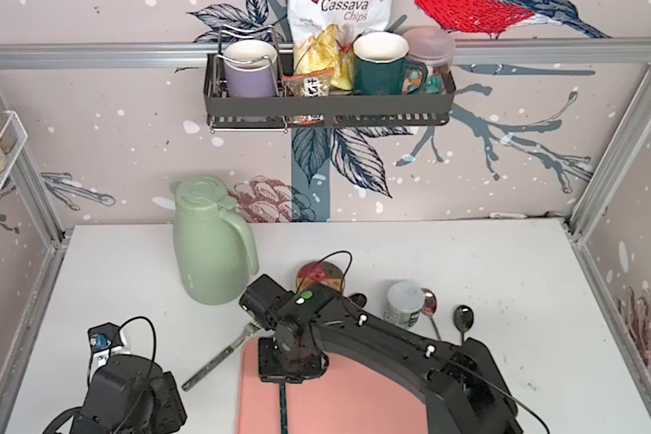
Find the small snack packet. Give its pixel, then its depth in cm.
(318, 83), 85.9 cm
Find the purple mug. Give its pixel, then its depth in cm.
(249, 64), 80.5 cm
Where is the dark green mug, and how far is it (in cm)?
(383, 62), 80.9 cm
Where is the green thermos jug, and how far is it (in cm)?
(214, 240), 96.7 cm
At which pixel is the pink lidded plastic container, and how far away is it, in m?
(436, 47), 0.861 m
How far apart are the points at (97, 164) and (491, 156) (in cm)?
83.4
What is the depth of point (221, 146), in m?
1.13
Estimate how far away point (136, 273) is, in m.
1.16
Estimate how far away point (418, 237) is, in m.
1.23
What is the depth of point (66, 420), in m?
0.54
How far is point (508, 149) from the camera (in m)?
1.17
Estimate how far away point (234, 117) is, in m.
0.91
